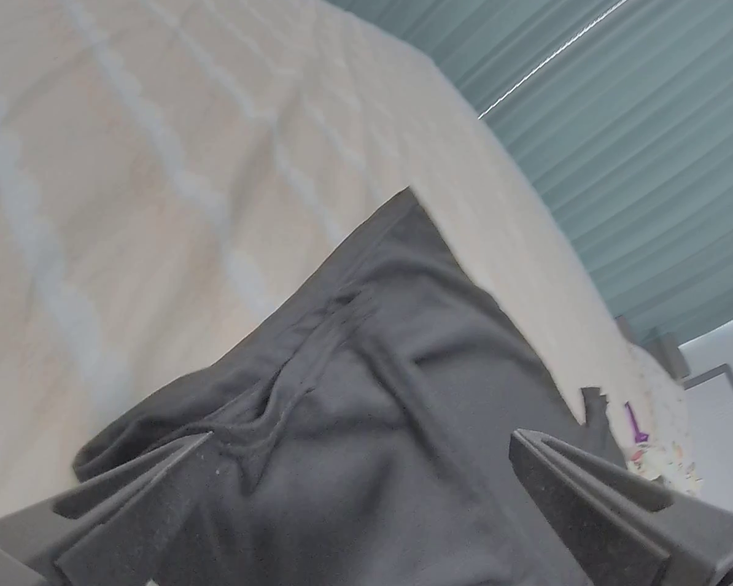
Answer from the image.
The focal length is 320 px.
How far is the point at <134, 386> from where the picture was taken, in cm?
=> That's 9.3 centimeters.
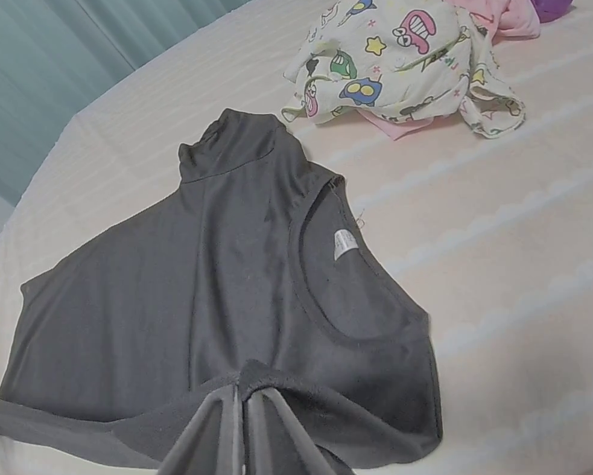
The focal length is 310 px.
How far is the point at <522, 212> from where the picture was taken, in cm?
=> That's 24.7 centimeters.
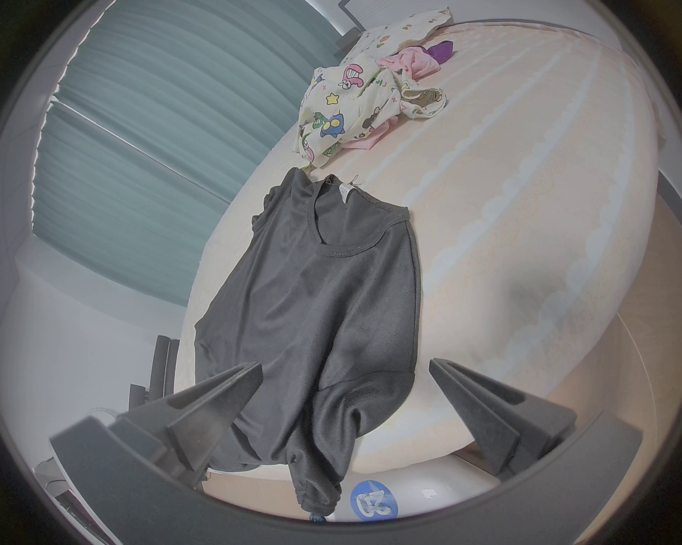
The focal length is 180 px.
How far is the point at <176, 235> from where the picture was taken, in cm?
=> That's 142.3 centimeters.
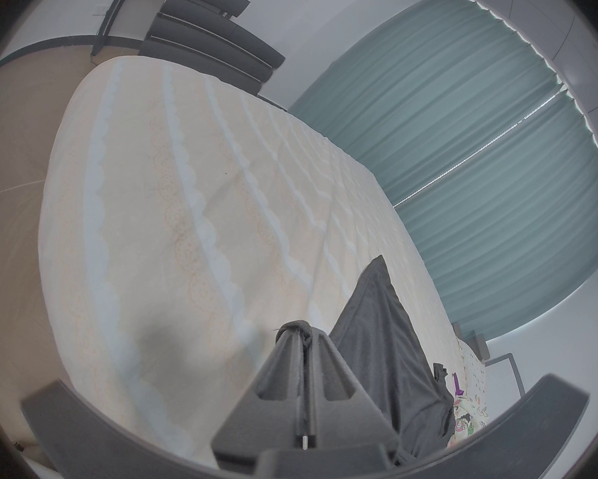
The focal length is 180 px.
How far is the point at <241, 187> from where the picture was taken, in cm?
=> That's 18.1 centimeters.
